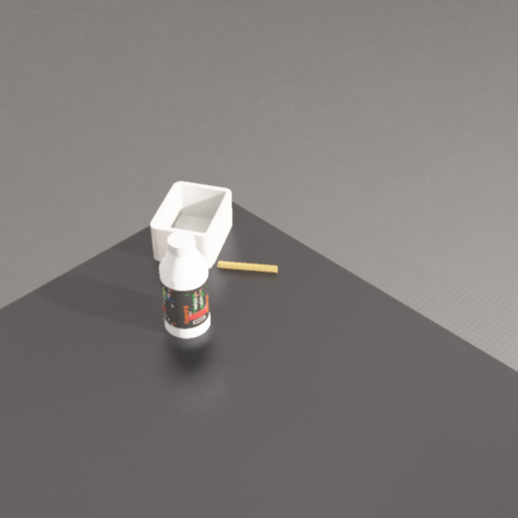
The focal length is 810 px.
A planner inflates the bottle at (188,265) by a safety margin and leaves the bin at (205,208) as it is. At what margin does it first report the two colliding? Approximately 72 mm.
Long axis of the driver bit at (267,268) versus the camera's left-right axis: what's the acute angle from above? Approximately 7 deg.
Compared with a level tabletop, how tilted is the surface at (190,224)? Approximately 0 deg.
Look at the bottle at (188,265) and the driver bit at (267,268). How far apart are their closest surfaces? Approximately 75 mm.
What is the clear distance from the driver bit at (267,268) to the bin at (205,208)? Approximately 8 mm.
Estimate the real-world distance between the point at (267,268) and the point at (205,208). Approximately 143 mm.
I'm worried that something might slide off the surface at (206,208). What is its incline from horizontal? Approximately 90 deg.
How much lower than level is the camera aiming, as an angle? Approximately 40 deg.
